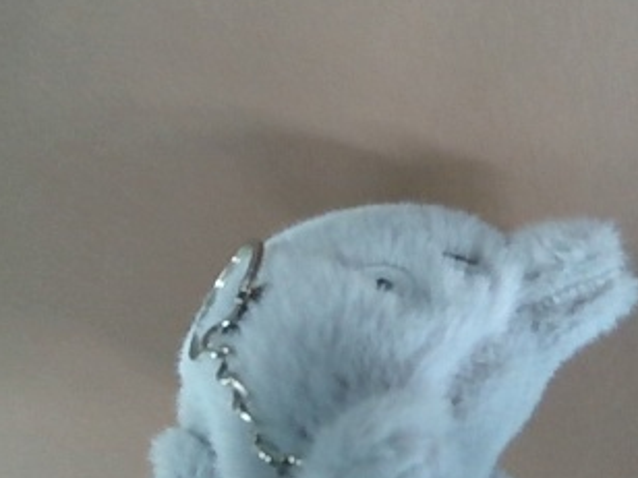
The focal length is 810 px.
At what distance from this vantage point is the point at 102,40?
0.207m

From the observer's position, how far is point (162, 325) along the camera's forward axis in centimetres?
23.2

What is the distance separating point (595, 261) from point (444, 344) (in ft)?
0.173

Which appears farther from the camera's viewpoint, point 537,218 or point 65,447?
point 65,447

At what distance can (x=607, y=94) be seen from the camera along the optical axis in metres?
0.188

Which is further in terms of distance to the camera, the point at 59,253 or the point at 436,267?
the point at 59,253

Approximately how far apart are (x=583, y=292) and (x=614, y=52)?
0.059 m

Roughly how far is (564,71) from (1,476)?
21.0cm

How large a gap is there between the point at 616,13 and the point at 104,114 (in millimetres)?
130

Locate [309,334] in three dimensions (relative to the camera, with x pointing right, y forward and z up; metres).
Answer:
(-0.001, 0.137, -0.016)

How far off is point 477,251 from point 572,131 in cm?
5.9

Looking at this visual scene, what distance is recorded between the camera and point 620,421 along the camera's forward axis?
0.216 m

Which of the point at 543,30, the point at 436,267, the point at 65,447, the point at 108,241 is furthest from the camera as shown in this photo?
the point at 65,447

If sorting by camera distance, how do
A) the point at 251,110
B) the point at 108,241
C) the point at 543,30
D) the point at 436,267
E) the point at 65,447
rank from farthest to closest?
1. the point at 65,447
2. the point at 108,241
3. the point at 251,110
4. the point at 543,30
5. the point at 436,267

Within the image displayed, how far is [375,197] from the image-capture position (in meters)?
0.207

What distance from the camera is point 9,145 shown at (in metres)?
0.222

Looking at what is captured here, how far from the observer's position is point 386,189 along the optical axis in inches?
8.12

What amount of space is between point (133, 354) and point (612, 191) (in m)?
0.141

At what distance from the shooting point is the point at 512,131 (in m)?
0.195

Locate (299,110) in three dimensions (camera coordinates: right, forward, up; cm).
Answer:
(-0.5, 20.4, 3.2)

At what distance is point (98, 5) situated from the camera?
20.4 cm

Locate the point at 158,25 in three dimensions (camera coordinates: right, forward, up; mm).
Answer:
(-39, 203, 53)

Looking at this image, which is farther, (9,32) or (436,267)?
(9,32)
